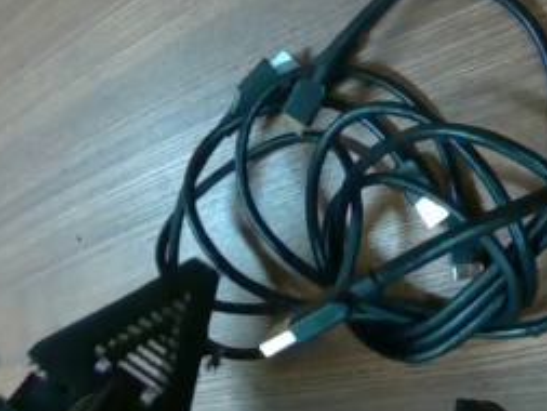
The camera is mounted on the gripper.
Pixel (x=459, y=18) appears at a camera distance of 29.7 centimetres.
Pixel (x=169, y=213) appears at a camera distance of 40.6 centimetres.
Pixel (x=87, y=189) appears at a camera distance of 45.0 centimetres.
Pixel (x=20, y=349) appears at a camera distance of 49.6 centimetres.
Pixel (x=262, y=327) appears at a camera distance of 36.5 centimetres.
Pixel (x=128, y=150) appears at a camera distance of 42.6 centimetres.
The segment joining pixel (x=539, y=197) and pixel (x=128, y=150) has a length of 25.6 centimetres.
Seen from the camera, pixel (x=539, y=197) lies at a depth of 24.9 centimetres.
